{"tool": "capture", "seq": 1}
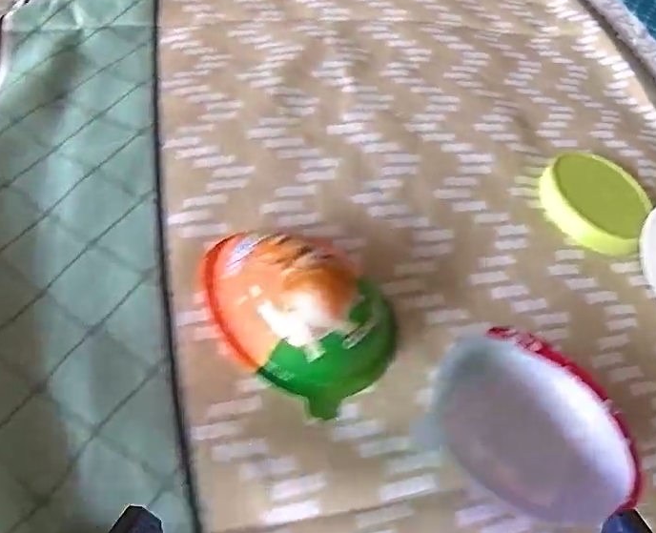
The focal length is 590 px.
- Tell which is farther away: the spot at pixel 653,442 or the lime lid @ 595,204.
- The lime lid @ 595,204
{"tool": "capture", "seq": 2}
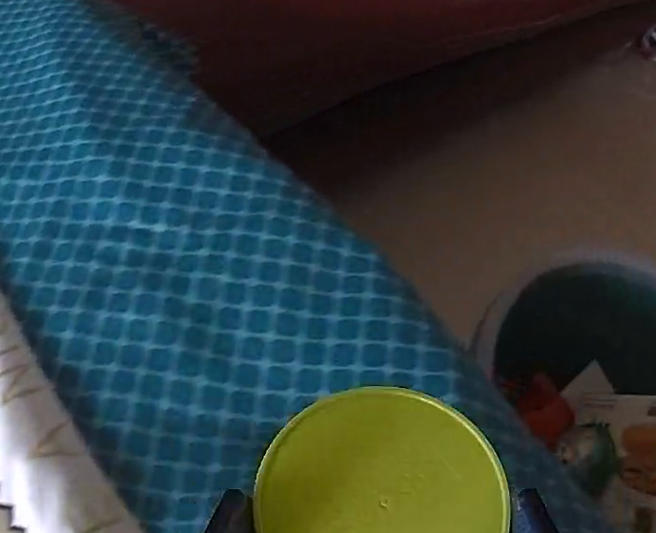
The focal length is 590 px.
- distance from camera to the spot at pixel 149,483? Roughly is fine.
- About 19 cm
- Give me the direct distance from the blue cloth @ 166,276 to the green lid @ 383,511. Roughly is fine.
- About 16 cm
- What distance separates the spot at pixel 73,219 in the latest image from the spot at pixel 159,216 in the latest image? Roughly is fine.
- About 4 cm
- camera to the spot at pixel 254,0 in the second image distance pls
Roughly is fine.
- About 62 cm
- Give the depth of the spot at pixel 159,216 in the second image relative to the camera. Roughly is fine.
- About 26 cm
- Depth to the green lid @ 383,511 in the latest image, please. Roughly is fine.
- About 11 cm
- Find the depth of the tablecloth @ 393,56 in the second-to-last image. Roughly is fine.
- About 29 cm
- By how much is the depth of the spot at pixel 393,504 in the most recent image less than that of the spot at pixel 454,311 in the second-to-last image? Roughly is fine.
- 9 cm
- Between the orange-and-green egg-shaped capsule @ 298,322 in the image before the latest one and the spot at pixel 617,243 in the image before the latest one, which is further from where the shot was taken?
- The spot at pixel 617,243 in the image before the latest one
